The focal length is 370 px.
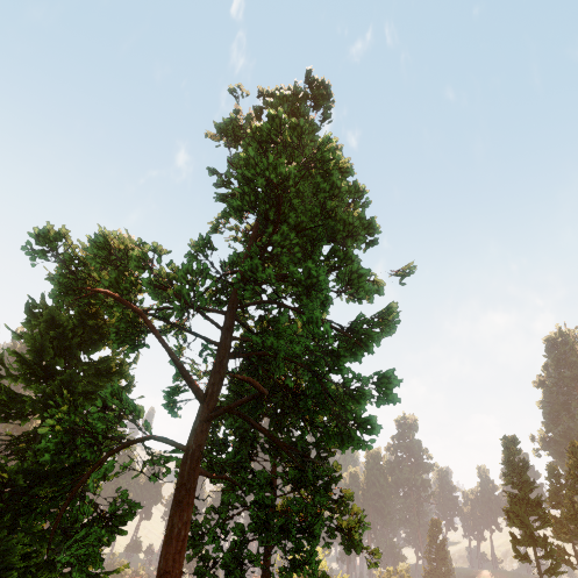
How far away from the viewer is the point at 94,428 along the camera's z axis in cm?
1433

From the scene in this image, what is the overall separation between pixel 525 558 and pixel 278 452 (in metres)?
33.6

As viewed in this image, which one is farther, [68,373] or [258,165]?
[68,373]

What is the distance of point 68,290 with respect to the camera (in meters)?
16.6

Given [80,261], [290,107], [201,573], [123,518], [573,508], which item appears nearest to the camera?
[123,518]

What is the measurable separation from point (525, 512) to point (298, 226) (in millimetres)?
41098

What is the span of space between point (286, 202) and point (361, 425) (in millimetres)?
9640

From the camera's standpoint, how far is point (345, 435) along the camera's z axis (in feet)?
45.9

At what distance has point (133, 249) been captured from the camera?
16.0m

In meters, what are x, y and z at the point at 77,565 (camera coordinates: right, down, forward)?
(-6.58, 8.63, 11.31)

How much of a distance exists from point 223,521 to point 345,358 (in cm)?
1203

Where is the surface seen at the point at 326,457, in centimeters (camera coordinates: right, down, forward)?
(212, 948, 2019)

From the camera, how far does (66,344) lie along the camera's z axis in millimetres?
18580

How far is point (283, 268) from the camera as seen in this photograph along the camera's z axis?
2262 cm

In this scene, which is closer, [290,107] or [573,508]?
[290,107]

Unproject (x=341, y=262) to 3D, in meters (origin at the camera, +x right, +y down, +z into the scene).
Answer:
(2.65, -1.31, 18.59)

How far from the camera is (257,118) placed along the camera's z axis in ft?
87.2

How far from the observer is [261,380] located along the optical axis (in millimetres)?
20070

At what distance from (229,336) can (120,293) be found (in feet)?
16.0

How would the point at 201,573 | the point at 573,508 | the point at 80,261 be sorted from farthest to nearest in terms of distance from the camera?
1. the point at 573,508
2. the point at 201,573
3. the point at 80,261

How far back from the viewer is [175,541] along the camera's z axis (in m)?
11.5

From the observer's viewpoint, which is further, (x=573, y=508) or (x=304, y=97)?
(x=573, y=508)

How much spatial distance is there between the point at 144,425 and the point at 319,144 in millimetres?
13612
